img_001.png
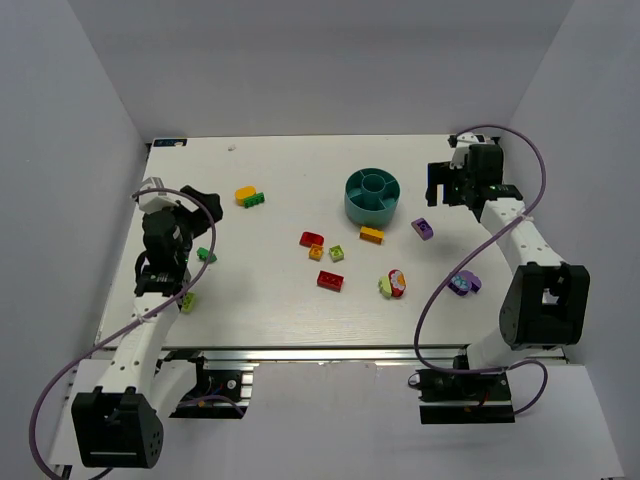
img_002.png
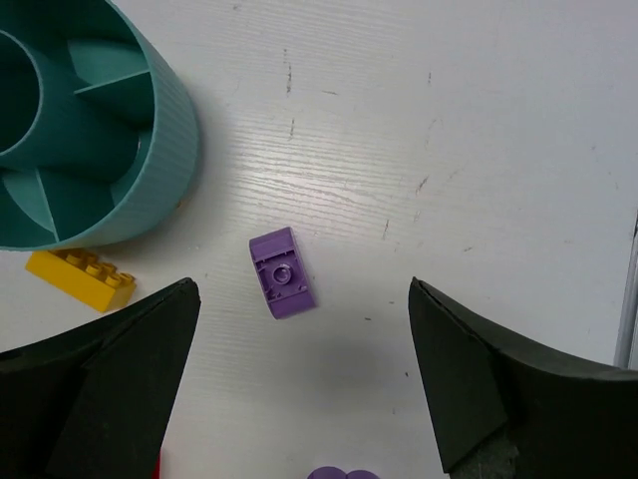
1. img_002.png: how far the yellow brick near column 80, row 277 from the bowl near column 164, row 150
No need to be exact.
121 mm
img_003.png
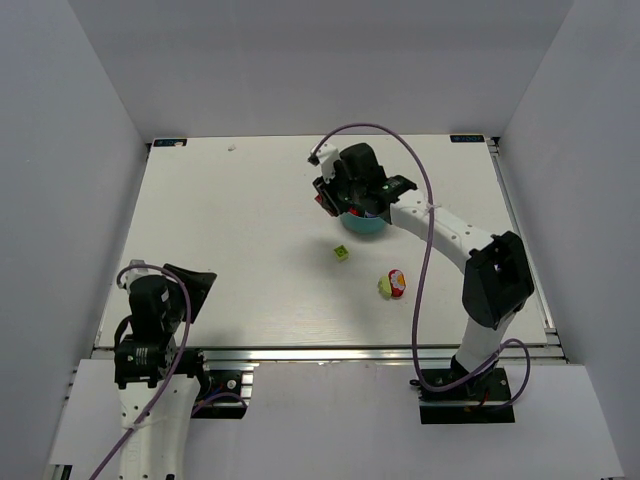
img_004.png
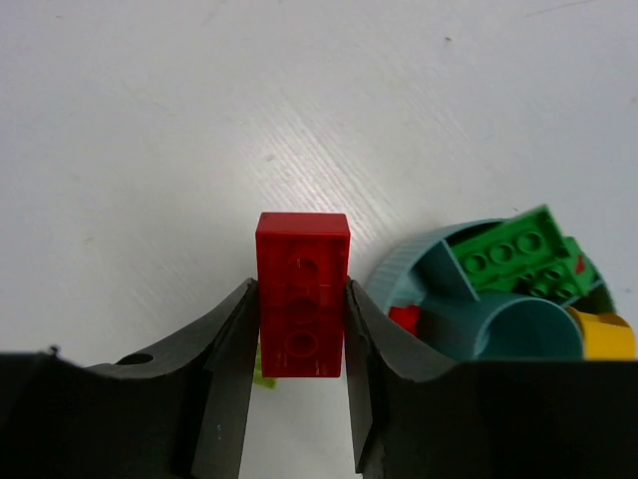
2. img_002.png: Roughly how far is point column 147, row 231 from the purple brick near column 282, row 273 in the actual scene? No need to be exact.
101 mm
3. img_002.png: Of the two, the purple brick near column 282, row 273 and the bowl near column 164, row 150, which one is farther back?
the purple brick
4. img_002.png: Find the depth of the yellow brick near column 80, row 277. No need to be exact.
269 mm
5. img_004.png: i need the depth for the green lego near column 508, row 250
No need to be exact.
225 mm
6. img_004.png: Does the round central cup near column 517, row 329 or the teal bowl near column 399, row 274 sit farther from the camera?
the round central cup
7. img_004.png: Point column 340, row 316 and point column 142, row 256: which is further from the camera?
point column 142, row 256
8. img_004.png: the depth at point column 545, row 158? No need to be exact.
329 mm
